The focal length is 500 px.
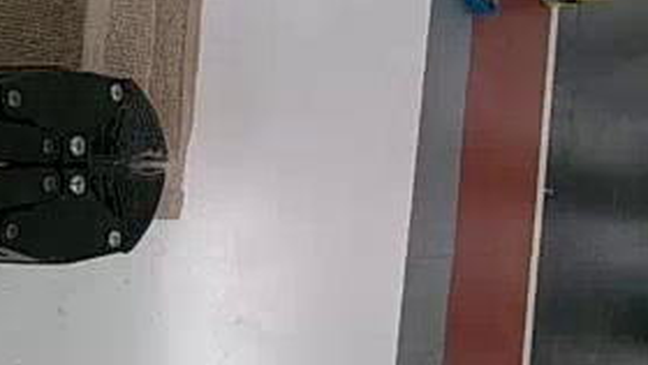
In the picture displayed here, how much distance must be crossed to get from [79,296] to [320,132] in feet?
0.566

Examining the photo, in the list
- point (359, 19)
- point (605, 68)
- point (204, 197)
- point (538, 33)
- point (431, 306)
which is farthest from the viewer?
point (605, 68)

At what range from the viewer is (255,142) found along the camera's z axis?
29.8 cm

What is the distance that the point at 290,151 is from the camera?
0.318m

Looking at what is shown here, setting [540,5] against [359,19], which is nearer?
[359,19]

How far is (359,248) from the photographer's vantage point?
0.373m

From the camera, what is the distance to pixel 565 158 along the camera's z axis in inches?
120.03

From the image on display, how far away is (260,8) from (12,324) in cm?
20.3

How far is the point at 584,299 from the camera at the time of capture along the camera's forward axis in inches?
136.62

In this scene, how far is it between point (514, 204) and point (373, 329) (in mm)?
2343

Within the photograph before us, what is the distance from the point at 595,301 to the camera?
3647mm

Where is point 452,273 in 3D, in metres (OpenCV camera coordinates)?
(0.539, 0.382, 2.114)

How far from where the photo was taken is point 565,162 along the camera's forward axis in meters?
3.054

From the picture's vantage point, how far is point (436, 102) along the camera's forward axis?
1.933m

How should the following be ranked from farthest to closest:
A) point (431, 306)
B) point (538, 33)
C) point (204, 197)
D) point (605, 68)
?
point (605, 68), point (538, 33), point (431, 306), point (204, 197)

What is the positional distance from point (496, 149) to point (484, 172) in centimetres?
16.0

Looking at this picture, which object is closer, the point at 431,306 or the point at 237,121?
the point at 237,121

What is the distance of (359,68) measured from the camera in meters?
0.359

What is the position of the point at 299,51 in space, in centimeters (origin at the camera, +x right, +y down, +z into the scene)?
(-1.5, -8.3, 31.7)

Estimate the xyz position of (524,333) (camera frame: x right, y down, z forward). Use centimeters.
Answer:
(109.0, 82.3, 273.8)

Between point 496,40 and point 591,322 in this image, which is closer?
point 496,40

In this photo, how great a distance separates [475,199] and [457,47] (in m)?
0.676

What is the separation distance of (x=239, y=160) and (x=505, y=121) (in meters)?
2.327
